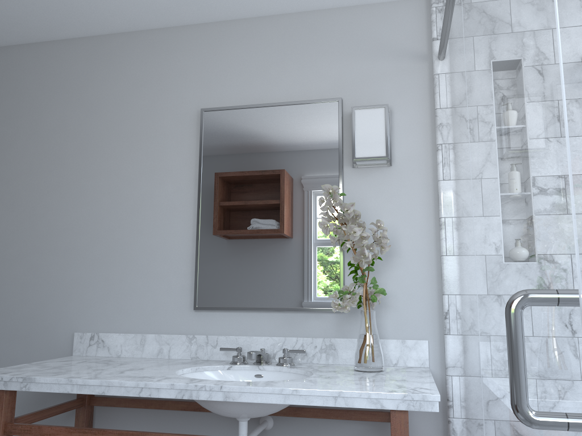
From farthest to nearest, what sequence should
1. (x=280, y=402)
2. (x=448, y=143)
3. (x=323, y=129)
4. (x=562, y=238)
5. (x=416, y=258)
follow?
(x=448, y=143) → (x=562, y=238) → (x=323, y=129) → (x=416, y=258) → (x=280, y=402)

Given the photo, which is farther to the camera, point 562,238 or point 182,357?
point 562,238

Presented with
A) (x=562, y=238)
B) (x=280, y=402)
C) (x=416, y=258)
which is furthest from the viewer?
(x=562, y=238)

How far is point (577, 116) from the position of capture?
2.84 m

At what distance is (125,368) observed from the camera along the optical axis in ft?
6.58

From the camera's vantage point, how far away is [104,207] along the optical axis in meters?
2.54

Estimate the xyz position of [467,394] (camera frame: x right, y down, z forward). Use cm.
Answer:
(89, 89, 255)

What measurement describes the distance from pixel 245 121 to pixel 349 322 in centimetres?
106

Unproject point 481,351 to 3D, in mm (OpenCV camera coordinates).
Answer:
(897, 629, 2379)

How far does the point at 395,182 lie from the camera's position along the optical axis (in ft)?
7.37

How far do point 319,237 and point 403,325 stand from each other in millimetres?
519

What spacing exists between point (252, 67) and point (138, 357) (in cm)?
149

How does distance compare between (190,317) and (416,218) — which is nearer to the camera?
(416,218)

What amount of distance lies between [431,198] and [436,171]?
0.41 ft

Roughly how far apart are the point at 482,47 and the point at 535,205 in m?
1.09

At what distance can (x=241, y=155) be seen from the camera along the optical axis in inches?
94.3

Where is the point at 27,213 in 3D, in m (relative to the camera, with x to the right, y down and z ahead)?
(-1.37, -0.03, 2.63)

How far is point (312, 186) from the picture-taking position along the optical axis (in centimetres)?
230

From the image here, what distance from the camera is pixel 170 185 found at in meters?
2.48

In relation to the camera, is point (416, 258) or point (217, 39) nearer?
point (416, 258)

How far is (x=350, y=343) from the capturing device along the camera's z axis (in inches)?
84.9

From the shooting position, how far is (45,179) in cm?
264

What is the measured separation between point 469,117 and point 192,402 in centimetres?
223
